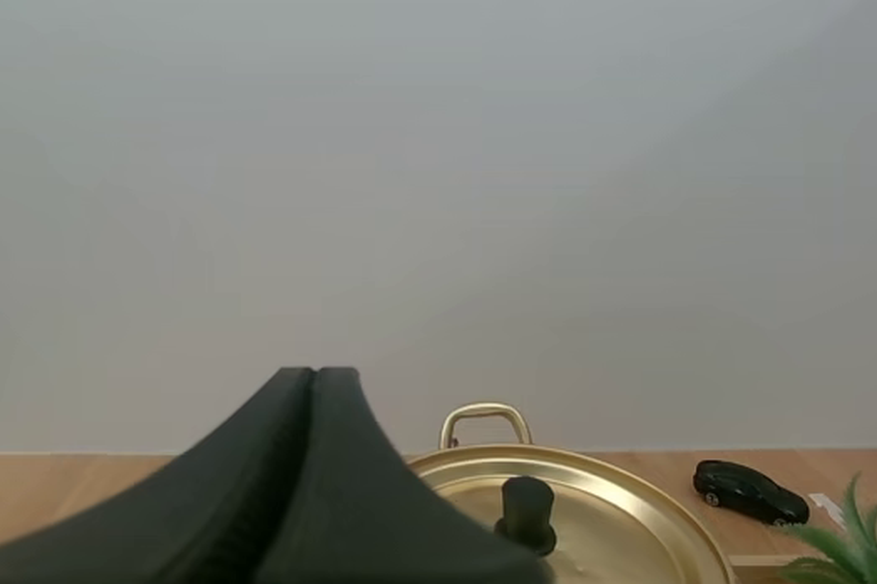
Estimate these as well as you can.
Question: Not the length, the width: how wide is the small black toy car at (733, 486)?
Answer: The width of the small black toy car at (733, 486) is 3.0 centimeters.

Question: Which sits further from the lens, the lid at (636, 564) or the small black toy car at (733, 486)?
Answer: Given the small black toy car at (733, 486) and the lid at (636, 564), the farther one from the lens is the small black toy car.

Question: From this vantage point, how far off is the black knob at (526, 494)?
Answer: From the viewpoint of this photo, the black knob at (526, 494) is 28.6 centimeters away.

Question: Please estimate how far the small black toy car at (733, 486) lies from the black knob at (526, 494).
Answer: Measured in 3D, the distance from the small black toy car at (733, 486) to the black knob at (526, 494) is 22.8 centimeters.

